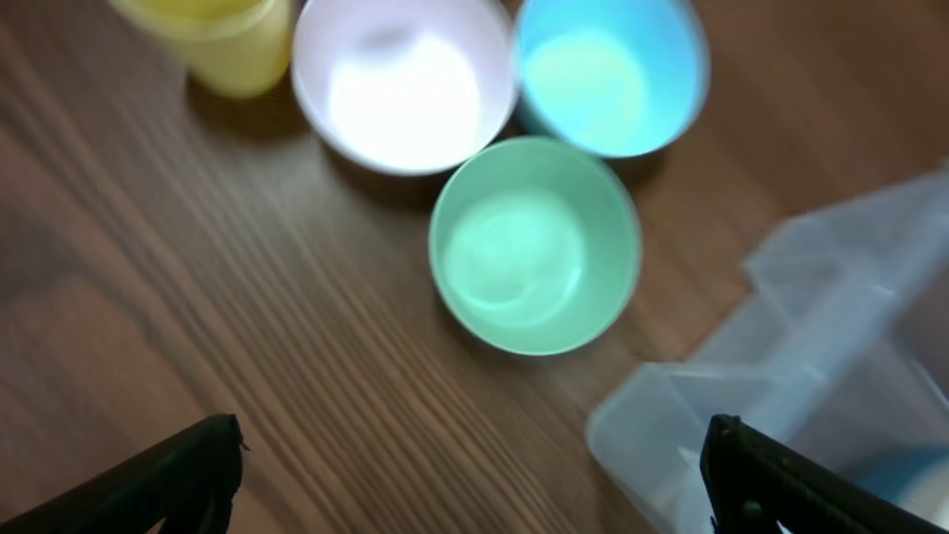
How much does the wrist need to advance for the fingertips to be even with the small pale pink bowl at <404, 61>? No need to be exact. About 256 mm
How far does the hand need to go straight ahead to be even with the container at <822, 364>? No need to be exact. About 85 mm
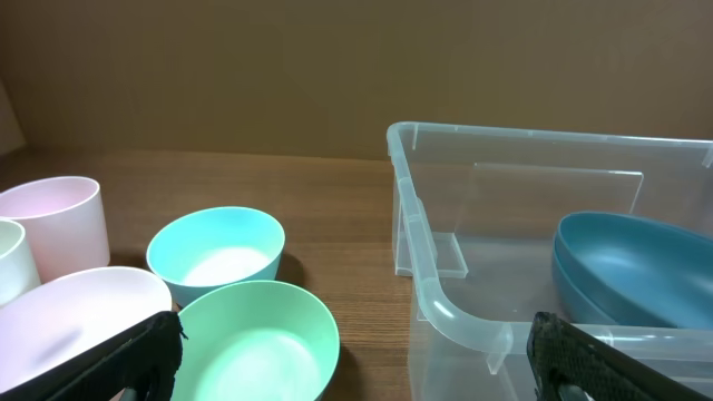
How much does the wrist need to advance for the fingertips to be even with the pink cup at <68, 241>? No need to be exact. About 186 mm
How far does the hand need to go straight ahead to be even with the container at <491, 183>? No need to be exact. About 293 mm
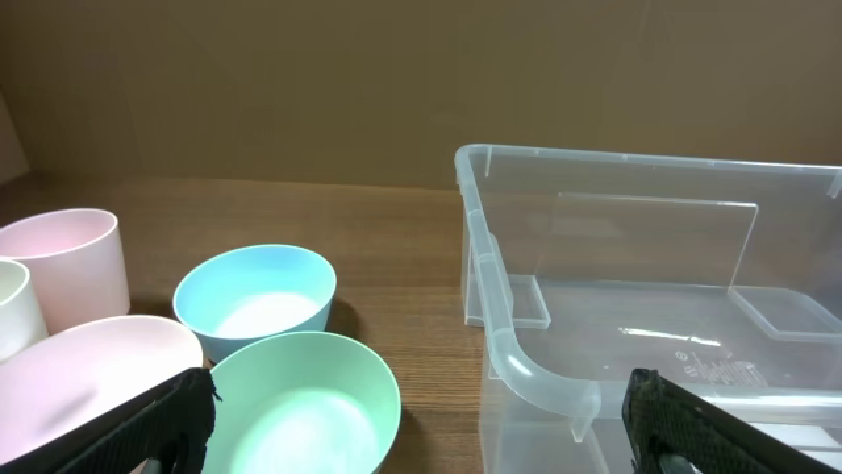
How much does the wrist need to advance for the fingertips to be even with the pink cup at <86, 271>? No need to be exact. About 191 mm
How far does the hand need to go straight ahead to be even with the small pale pink bowl at <100, 362>? No need to be exact. About 149 mm
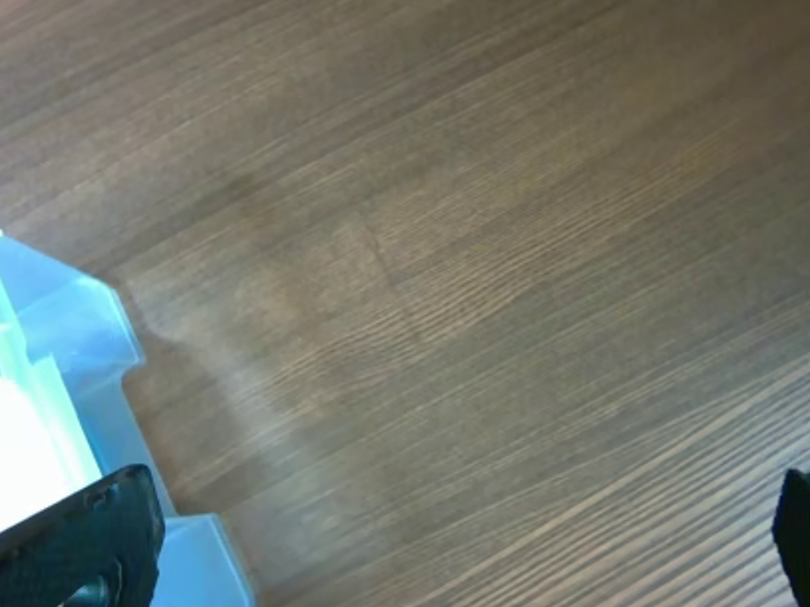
How much does the wrist need to advance for the fingertips to be even with the container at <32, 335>? No need to be exact. About 182 mm
